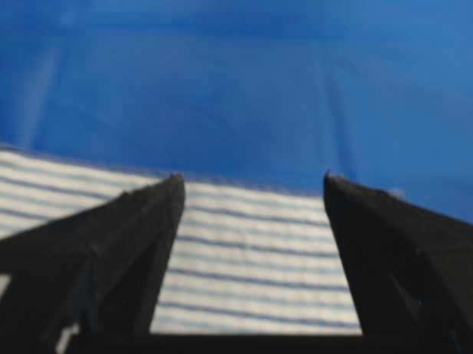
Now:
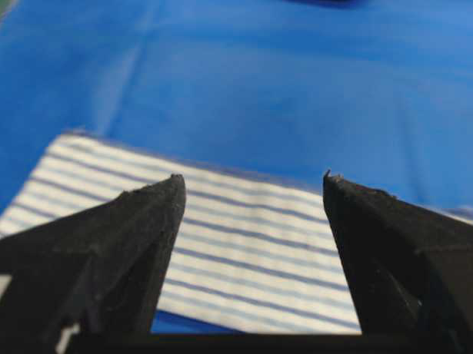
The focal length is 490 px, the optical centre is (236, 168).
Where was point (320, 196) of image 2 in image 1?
[254, 194]
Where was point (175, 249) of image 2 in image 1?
hidden
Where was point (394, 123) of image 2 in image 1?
[327, 109]
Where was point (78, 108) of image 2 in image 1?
out of view
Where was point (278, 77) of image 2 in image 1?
[209, 68]
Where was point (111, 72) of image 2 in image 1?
[33, 75]
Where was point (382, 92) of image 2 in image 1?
[315, 77]
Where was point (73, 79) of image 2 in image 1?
out of view
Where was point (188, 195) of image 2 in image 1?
hidden
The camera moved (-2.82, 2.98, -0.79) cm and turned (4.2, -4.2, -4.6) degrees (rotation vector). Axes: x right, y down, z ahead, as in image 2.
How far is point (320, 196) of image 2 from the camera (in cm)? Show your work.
Match in image 1: (254, 194)
Lens distortion: small
Without the rotation = (254, 194) rotated by (-4.2, 4.2, 4.6) degrees = (287, 233)
Disparity in y = 233 - 196 = 37 px
Pixels from centre = 233 - 168 = 65 px
Depth = (focal length × move down - pixels from centre × move ahead) / disparity = (490 × 2.98 - 65 × (-0.79)) / 37 = (1460.2 - (-51.35)) / 37 = 1511.55 / 37 = 40.9 cm
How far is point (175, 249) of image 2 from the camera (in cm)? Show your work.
Match in image 1: hidden, so can't triangulate
Estimated depth ≈ 37.2 cm
